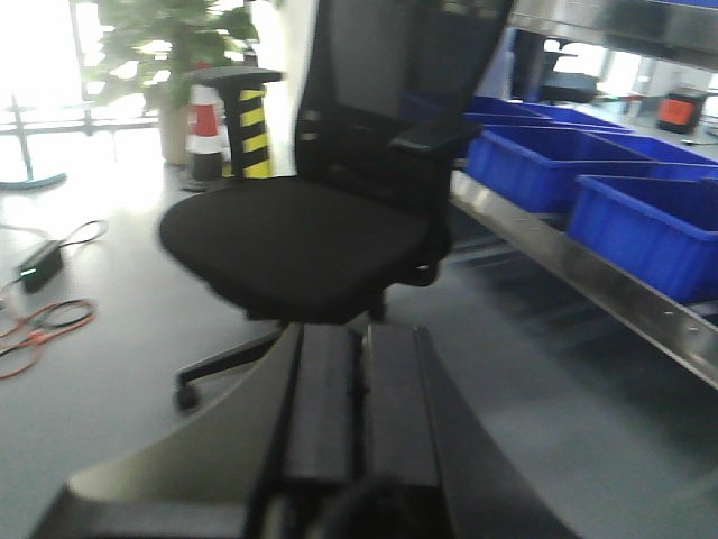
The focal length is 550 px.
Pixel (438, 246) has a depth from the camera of 1.101m.
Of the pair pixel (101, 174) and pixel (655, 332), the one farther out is pixel (101, 174).
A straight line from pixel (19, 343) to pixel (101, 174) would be 1.171m long.
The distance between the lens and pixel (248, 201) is 1.231m.
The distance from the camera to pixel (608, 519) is 1.093m.
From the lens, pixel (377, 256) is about 1.027m away.
